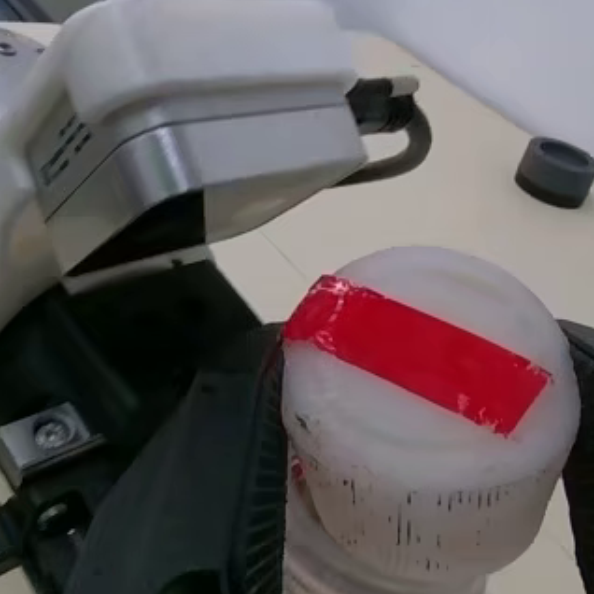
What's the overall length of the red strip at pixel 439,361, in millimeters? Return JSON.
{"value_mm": 29}
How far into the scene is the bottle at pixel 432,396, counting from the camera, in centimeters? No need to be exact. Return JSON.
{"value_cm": 8}
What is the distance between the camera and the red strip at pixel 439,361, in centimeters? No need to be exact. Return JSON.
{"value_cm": 8}
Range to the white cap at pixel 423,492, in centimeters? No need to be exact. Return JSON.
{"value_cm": 8}
